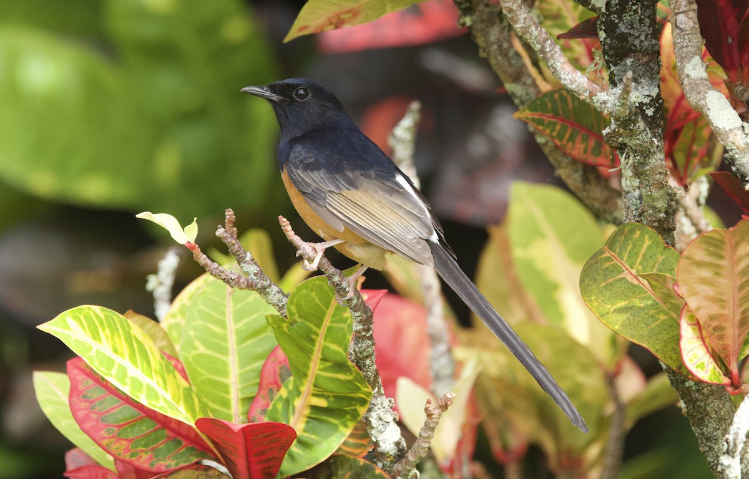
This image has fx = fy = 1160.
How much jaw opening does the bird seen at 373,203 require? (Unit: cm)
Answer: 5.7
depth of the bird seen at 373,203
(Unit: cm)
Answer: 56.5
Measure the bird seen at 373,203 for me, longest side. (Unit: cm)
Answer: 23.5
